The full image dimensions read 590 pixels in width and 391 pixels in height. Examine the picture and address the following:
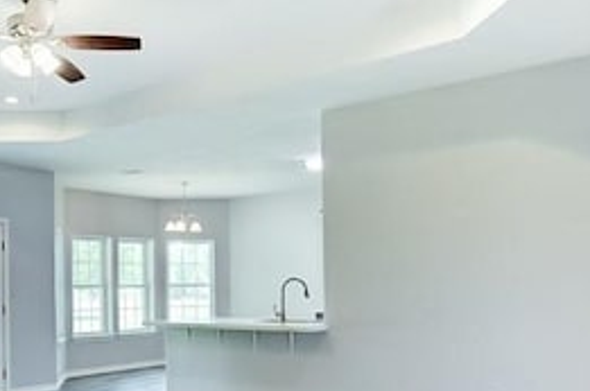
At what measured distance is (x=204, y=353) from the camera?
680cm

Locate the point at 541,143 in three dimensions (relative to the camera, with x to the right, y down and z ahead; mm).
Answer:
(1595, -314, 5202)

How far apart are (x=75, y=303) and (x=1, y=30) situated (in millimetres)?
6056

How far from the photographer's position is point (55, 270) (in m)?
8.41

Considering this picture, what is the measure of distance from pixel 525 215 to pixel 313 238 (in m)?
6.16

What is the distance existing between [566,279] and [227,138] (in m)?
3.40

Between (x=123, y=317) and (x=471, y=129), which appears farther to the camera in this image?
(x=123, y=317)

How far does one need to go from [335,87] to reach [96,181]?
501cm

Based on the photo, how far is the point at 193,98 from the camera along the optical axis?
5874 mm

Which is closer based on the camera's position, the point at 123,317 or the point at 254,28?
the point at 254,28

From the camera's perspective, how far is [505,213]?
5288mm

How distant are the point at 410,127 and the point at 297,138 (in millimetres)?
1820

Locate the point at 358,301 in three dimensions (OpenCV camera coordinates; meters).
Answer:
(0.48, 0.88, 5.85)

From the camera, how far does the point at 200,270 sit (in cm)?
1168

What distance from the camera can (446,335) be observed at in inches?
213

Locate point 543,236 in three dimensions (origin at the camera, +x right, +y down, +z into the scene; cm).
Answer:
(162, 30, 513)

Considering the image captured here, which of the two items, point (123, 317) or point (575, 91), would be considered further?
point (123, 317)

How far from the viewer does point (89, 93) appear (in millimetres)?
6224

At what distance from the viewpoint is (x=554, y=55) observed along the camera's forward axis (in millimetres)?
5039

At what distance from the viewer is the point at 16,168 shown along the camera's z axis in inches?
310

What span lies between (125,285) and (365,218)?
5803 mm
